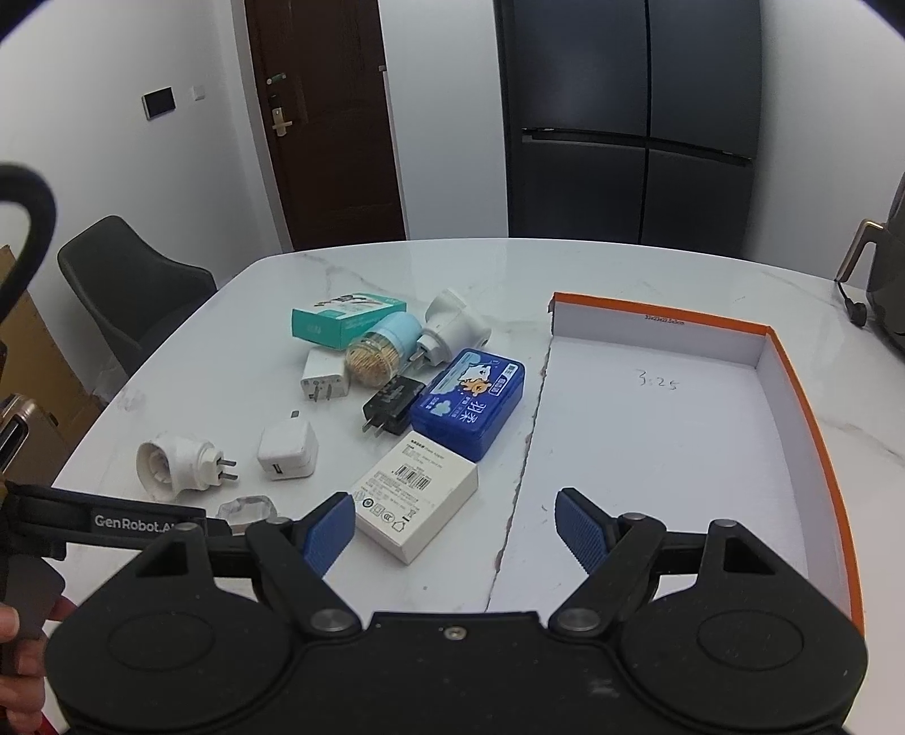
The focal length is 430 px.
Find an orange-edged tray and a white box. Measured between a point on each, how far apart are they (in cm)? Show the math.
Orange-edged tray: at (808, 420), depth: about 24.9 cm
White box: at (415, 502), depth: about 26.0 cm
Offset across the image: about 30.9 cm
Depth offset = 26.0 - 24.9 = 1.1 cm
Total distance = sqrt(offset across the image^2 + depth offset^2) = sqrt(30.9^2 + 1.1^2) = 30.9 cm
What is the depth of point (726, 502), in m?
0.258
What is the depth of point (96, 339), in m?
1.182
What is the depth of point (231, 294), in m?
0.597
